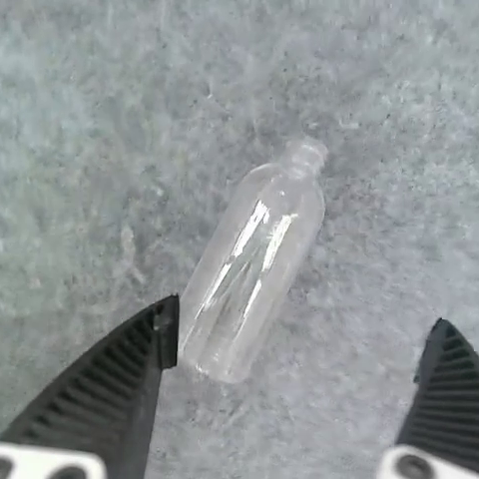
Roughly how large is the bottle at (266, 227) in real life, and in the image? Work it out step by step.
Real span ≈ 13.2 cm
Edges: (198, 369), (310, 138)
Span in pixels = √((310 − 198)² + (369 − 138)²) = 257 px
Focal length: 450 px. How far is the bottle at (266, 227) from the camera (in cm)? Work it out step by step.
Depth = focal length × real span / span in pixels = 450 × 13.2 / 257 = 23.1 cm
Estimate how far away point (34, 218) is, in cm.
19.9
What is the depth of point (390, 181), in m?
0.251
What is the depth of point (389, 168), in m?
0.250
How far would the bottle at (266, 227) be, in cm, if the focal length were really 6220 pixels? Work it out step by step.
Depth = focal length × real span / span in pixels = 6220 × 13.2 / 257 = 319.5 cm
